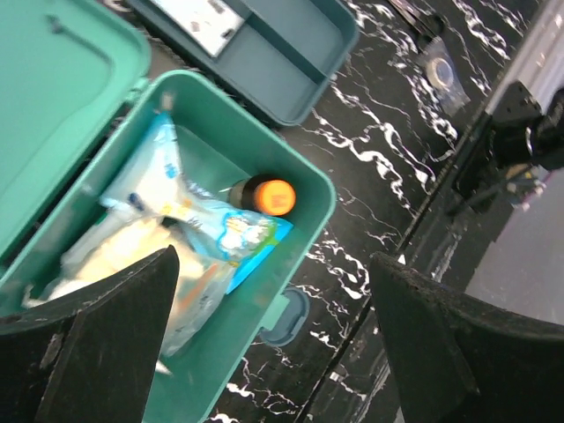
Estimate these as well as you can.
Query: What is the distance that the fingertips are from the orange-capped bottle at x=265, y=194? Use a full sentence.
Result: The gap between the jaw tips and the orange-capped bottle at x=265, y=194 is about 5.1 inches.
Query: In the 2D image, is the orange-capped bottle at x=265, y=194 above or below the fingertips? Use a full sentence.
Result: In the 2D image, the orange-capped bottle at x=265, y=194 is above the fingertips.
